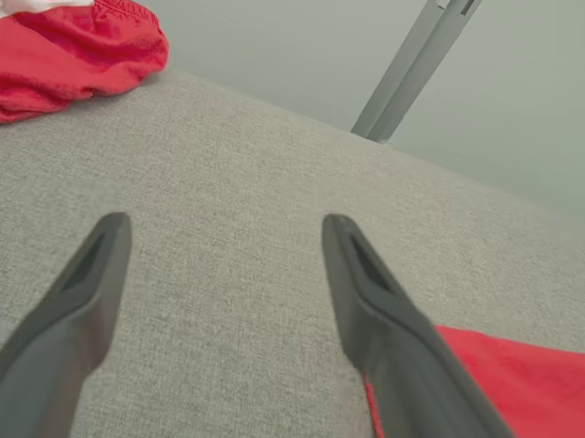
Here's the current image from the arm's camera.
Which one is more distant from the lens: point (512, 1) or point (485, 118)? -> Point (485, 118).
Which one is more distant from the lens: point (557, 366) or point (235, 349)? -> Point (557, 366).
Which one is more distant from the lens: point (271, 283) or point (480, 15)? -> Point (480, 15).
